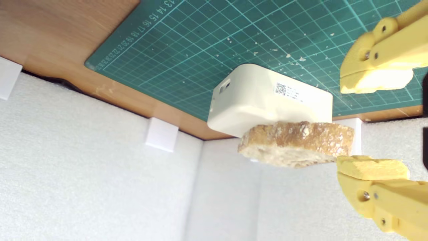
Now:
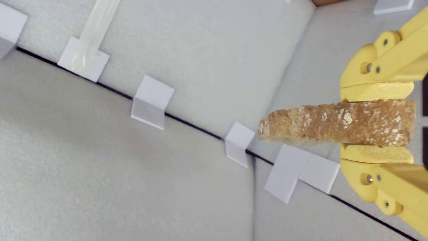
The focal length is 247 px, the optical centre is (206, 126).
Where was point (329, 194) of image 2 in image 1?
out of view
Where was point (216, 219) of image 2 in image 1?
out of view
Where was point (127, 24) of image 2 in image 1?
out of view
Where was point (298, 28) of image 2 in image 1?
[194, 167]
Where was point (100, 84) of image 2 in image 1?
out of view
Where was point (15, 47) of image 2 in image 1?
out of view
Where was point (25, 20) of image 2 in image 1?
out of view
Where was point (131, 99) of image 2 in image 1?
out of view
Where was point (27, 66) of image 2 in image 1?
out of view
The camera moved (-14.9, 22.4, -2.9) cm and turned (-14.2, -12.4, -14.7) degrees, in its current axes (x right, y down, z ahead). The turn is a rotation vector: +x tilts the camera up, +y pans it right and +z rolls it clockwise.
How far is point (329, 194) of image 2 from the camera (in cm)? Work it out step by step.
Same point in image 1: out of view, so can't triangulate
Depth ≈ 47.8 cm
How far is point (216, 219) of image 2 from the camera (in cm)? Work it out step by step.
Same point in image 1: out of view, so can't triangulate
Depth ≈ 48.6 cm
